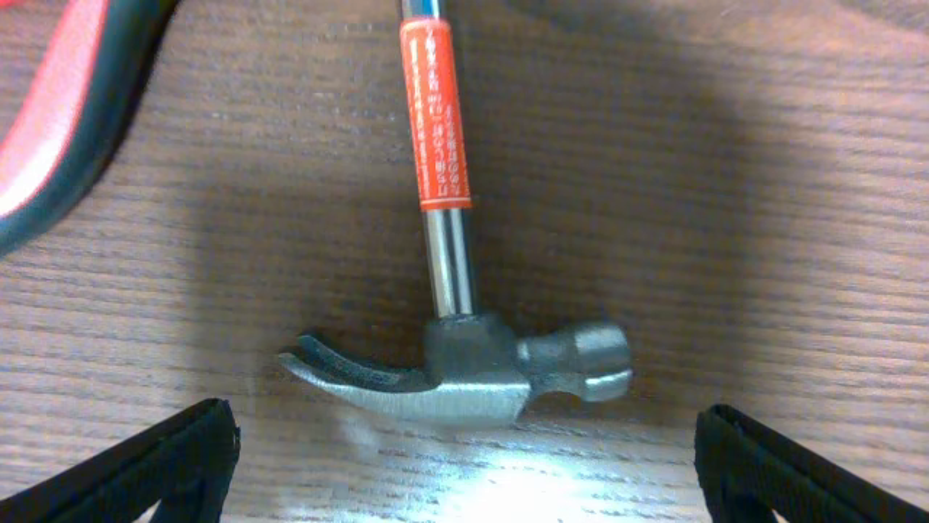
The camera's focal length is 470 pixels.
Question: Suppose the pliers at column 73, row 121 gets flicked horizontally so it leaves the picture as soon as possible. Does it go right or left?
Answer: Left.

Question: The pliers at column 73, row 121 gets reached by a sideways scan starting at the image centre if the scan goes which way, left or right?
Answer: Left.

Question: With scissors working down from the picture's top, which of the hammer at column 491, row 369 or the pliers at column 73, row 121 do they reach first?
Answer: The pliers.

